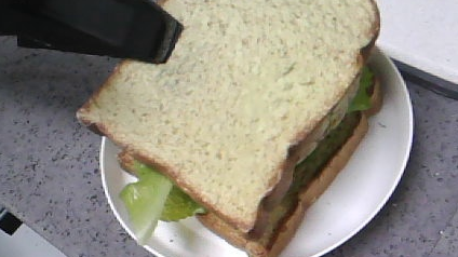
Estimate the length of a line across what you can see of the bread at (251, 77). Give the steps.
Actual span ~ 9.2 cm
Edges: (183, 27), (326, 132)
Span in the image = sqrt((326 - 183)**2 + (132 - 27)**2) = 177 px
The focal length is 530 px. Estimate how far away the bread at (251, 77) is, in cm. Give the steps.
Depth = focal length * actual span / span in the image = 530 * 9.2 / 177 = 27.5 cm
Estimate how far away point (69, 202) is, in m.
0.330
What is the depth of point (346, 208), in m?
0.288
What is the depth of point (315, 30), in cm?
26.4
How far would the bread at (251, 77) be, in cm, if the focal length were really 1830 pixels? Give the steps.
Depth = focal length * actual span / span in the image = 1830 * 9.2 / 177 = 95.1 cm
